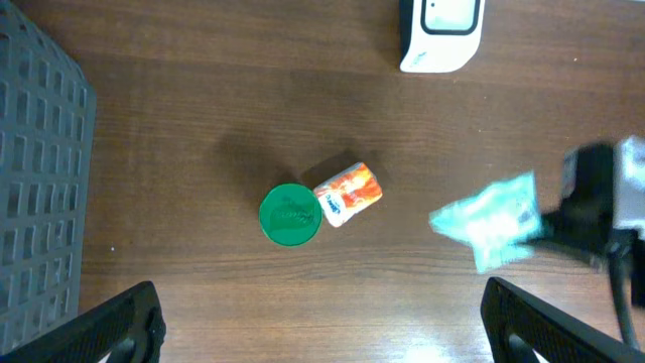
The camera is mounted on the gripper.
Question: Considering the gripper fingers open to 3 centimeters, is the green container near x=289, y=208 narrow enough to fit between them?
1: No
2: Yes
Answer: 1

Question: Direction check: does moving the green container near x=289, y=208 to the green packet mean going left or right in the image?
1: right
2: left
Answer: 1

